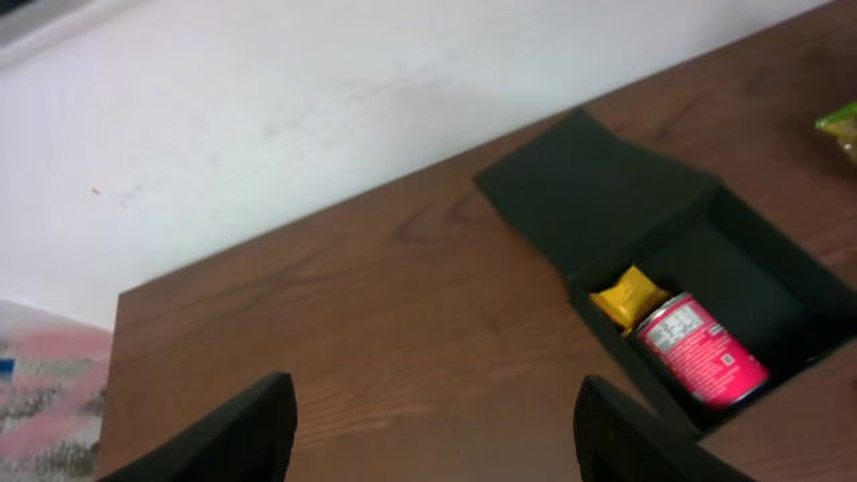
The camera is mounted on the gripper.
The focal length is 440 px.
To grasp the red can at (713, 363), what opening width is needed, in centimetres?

The red can at (713, 363): about 6.3 cm.

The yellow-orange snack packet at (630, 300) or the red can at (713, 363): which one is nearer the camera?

The red can is the nearer one.

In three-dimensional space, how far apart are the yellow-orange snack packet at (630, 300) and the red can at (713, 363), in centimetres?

Straight line: 10.5 cm.

